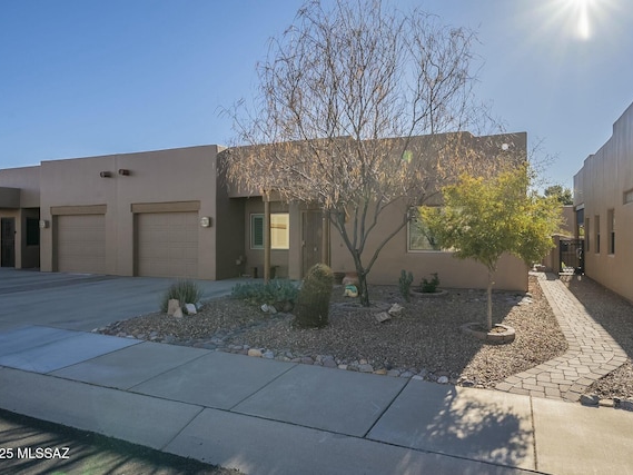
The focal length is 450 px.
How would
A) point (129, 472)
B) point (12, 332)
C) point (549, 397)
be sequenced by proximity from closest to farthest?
point (129, 472)
point (549, 397)
point (12, 332)

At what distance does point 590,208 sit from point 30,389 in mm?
17605

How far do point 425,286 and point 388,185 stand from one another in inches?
148

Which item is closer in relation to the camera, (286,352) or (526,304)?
(286,352)

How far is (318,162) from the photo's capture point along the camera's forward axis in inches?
324

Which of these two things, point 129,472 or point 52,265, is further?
point 52,265

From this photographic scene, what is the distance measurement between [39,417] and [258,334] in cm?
334

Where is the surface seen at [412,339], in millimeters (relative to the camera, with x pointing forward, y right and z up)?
(6812, 1447, -1545)

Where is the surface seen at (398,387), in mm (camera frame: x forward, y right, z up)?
(5040, 921, -1676)

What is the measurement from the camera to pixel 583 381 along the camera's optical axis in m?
5.11

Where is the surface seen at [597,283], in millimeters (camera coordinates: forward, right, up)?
(14408, 9089, -1471)

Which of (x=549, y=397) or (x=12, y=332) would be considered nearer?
(x=549, y=397)

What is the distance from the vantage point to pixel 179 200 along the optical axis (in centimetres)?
1611

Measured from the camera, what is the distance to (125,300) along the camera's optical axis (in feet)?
36.4

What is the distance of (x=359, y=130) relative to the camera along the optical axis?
795cm

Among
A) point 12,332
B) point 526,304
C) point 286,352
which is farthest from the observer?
point 526,304

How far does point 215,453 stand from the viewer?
374cm

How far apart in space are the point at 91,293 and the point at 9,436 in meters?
9.16

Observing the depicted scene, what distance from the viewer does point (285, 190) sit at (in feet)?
30.5

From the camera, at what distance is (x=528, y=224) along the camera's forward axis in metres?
6.39

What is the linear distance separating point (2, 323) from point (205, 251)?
744 centimetres

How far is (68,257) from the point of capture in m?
19.0

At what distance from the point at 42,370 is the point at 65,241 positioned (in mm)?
15015
